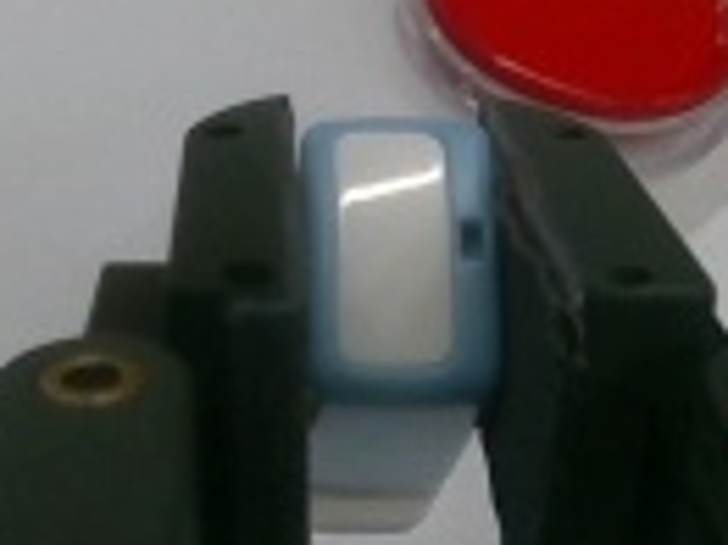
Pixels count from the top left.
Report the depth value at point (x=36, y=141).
23.5 centimetres.
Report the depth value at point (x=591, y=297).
8.5 centimetres.
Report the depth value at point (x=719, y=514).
7.7 centimetres.
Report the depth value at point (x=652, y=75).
26.1 centimetres.
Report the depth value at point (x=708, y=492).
7.9 centimetres.
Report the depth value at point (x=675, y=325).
8.6 centimetres.
